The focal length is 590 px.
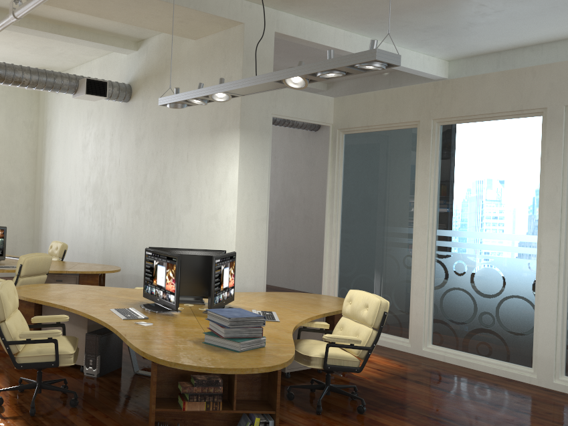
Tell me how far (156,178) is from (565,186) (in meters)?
5.29

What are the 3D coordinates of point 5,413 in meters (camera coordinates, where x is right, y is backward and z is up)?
(-2.21, -4.44, -1.62)

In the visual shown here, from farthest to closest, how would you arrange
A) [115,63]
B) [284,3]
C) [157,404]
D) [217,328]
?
[115,63]
[284,3]
[217,328]
[157,404]

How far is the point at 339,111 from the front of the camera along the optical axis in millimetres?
8908

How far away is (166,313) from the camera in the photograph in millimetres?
5372

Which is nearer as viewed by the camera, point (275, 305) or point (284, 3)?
point (275, 305)

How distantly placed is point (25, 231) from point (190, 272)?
313 inches

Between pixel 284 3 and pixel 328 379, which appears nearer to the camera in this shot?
pixel 328 379

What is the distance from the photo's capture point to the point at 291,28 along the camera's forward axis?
8.32m

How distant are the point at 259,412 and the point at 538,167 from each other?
4.56 metres

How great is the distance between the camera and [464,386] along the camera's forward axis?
6.66 meters

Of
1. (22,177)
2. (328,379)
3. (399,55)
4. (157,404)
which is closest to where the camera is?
(157,404)

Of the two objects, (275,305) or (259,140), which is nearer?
(275,305)

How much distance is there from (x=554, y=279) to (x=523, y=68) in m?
2.30

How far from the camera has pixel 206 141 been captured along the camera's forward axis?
8207 millimetres

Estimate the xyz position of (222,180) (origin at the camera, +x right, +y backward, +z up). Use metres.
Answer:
(-0.82, -7.93, 0.43)

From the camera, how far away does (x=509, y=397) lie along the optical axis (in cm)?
642

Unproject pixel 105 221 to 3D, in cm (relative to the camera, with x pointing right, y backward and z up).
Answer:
(-315, -1020, -15)

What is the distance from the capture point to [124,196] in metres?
9.74

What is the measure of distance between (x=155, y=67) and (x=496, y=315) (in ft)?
19.2

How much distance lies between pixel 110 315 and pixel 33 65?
8.04 m

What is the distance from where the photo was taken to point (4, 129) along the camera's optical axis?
12.0 meters

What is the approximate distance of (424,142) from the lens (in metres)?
7.96
